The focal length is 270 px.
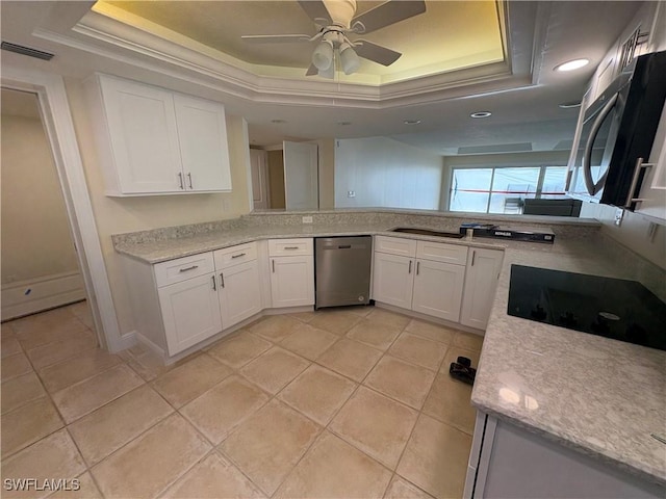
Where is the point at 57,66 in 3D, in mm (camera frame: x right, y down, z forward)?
(-1734, -1157, 1703)

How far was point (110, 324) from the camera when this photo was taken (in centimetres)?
226

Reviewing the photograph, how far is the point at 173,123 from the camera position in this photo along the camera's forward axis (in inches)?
85.0

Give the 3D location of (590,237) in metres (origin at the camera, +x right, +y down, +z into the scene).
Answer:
(2.20, -0.10, 2.30)

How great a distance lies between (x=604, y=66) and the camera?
4.68 ft

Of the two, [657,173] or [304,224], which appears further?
[304,224]

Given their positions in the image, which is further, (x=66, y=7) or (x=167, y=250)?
(x=167, y=250)

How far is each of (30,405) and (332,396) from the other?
1.94 m

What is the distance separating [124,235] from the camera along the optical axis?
2.22m

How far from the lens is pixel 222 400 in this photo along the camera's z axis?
1780 mm

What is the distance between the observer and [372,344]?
237cm

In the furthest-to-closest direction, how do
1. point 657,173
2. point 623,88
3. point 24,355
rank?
point 24,355, point 623,88, point 657,173

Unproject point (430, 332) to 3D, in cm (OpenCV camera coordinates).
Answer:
(92, 79, 257)

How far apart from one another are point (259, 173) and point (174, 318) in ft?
13.1

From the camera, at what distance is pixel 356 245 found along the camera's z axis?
2.81m

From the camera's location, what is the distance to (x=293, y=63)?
2.41 meters

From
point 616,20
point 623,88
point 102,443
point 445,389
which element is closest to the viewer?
point 623,88

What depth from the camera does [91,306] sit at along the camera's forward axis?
7.32ft

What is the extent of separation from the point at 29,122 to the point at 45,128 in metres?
1.42

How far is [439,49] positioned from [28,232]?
4418 mm

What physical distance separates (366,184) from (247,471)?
4.73m

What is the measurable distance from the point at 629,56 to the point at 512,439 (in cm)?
147

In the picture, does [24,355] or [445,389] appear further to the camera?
[24,355]
